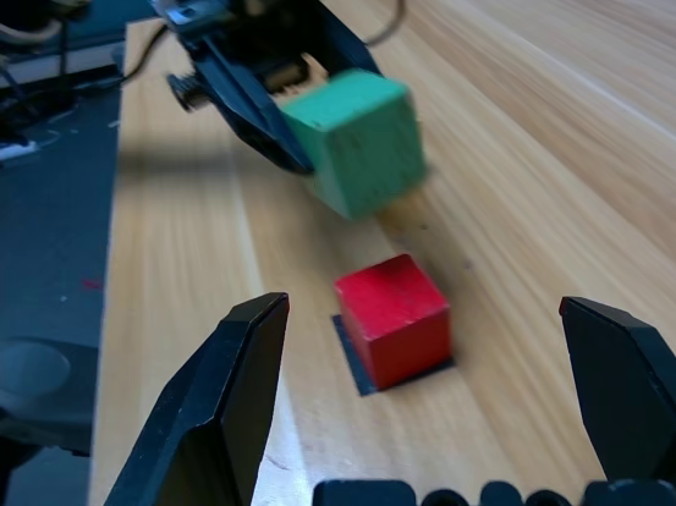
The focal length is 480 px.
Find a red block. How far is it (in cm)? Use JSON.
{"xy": [394, 315], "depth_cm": 20.7}
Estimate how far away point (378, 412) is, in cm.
22.0
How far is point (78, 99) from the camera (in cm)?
233.7
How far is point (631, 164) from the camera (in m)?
0.33
